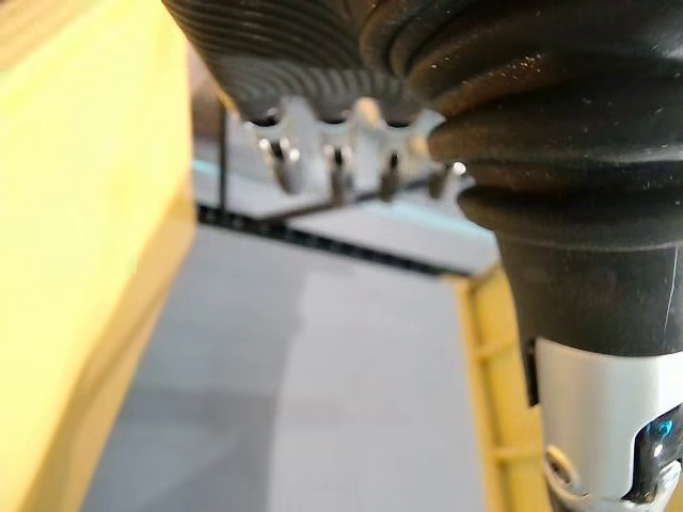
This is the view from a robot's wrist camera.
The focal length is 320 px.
Tell me how far into the scene the spot at pixel (485, 213) sits, measured from the camera. In centimeters, please.
Roughly 6.9 centimetres
Give the depth of the spot at pixel (396, 29) relative to the camera. In centimeters, please.
Roughly 6.4 centimetres
Straight-line distance, the spot at pixel (562, 427) to the spot at pixel (418, 20)? In centimeters, please.
Roughly 10.2 centimetres
Please tell me whether the spot at pixel (418, 20) or the spot at pixel (562, 427) is farther from the camera.
The spot at pixel (562, 427)
